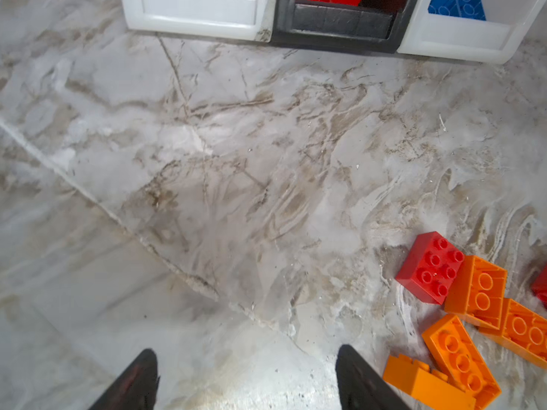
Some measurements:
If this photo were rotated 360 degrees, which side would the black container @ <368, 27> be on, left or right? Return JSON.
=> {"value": "right"}
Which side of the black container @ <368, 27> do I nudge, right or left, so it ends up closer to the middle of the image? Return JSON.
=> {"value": "right"}
